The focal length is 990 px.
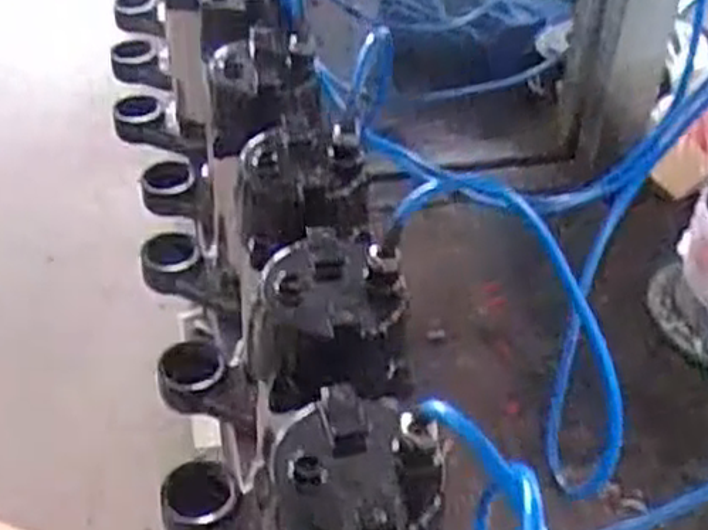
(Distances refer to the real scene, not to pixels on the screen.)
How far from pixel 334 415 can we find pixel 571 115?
27.02 inches

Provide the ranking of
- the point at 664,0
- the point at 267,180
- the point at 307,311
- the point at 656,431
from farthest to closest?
the point at 664,0, the point at 656,431, the point at 267,180, the point at 307,311

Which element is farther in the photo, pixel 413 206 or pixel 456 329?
pixel 456 329

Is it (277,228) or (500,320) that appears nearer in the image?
(277,228)

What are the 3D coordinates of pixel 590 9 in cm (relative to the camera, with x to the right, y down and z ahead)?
(24.5, -26.7, 104.2)

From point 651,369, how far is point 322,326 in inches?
17.97

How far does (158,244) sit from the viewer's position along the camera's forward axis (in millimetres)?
926

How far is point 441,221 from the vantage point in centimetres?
102.6

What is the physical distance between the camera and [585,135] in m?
1.092

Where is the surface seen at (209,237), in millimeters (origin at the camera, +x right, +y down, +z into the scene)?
(-136, -26, 918)

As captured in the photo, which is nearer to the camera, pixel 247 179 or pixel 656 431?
pixel 247 179

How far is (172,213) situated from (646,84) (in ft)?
1.659

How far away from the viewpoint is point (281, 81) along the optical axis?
78.6 centimetres

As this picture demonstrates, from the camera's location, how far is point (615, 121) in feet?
3.503

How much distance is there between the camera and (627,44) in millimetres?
1021

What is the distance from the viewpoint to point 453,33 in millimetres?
1186

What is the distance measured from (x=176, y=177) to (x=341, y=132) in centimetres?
37.5

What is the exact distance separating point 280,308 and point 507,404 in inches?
12.83

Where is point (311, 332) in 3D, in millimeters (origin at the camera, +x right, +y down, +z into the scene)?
(-25, 38, 562)

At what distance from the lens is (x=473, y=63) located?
1.160 meters

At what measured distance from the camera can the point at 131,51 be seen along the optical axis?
120.4cm

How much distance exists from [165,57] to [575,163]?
49.4 centimetres

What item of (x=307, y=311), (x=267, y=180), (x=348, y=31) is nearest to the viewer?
(x=307, y=311)
